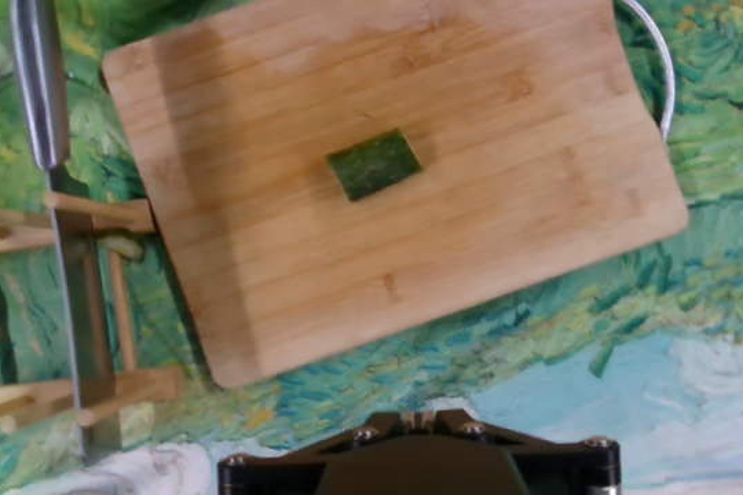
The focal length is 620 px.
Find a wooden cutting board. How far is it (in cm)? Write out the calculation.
Position in the image: (252, 91)
Opposite edges: (159, 225), (625, 61)
Apparent span = √((625 − 159)² + (225 − 61)²) = 494 px
Physical span ≈ 32.9 cm
Depth = focal length × physical span / apparent span = 620 × 32.9 / 494 = 41.3 cm
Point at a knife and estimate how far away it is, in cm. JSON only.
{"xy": [97, 370], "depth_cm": 37.4}
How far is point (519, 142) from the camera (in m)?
0.417
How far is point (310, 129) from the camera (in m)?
0.415
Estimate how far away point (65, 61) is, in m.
0.414
